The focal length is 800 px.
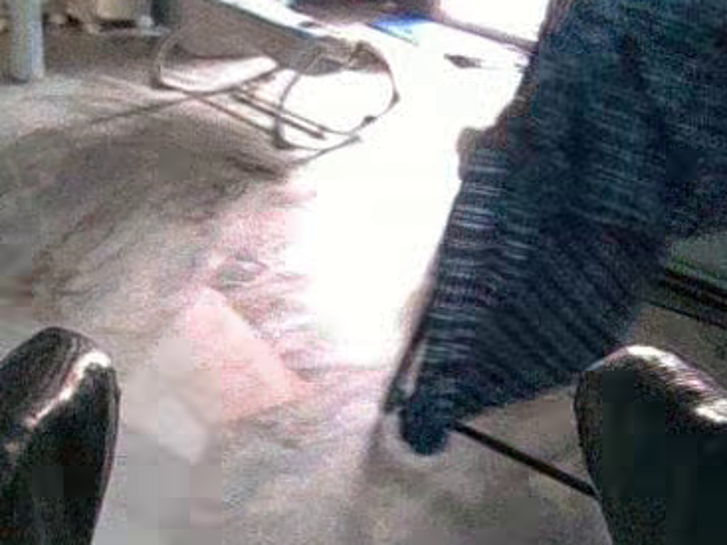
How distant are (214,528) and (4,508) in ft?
3.136

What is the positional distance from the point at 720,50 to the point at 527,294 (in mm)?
207

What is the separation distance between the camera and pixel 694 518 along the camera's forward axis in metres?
0.078

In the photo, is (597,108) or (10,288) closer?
(597,108)

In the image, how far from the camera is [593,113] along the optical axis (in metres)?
0.567

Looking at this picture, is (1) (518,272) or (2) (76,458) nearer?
(2) (76,458)

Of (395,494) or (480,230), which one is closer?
(480,230)

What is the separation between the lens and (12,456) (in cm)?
6.7

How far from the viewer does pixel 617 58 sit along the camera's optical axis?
0.563 meters

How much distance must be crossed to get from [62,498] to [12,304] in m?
1.264

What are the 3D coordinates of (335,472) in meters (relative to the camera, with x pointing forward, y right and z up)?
(1.087, -0.039, -0.275)

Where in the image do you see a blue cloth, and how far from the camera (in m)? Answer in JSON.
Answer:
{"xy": [605, 203], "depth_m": 0.585}

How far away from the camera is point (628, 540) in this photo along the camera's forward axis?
3.63 inches

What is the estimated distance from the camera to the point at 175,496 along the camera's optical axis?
985mm

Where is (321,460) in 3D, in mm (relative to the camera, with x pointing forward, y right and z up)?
(1099, -58, -262)

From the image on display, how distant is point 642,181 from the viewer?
582 millimetres

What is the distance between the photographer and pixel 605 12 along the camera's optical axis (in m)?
0.566

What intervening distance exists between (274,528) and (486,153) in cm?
61.0
